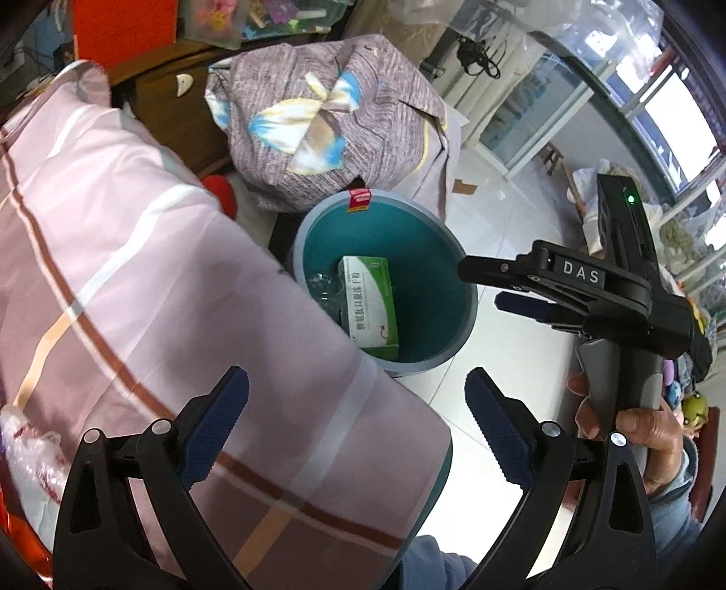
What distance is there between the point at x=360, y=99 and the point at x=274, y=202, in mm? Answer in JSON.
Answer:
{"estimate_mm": 182}
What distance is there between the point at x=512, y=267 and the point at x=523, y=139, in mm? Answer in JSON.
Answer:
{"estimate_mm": 1642}
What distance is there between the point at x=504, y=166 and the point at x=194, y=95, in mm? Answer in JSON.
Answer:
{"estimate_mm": 1606}
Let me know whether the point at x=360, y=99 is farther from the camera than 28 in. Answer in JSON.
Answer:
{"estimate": false}
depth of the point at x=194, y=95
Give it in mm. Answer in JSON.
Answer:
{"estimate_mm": 371}
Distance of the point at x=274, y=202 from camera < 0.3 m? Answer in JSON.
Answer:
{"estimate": false}
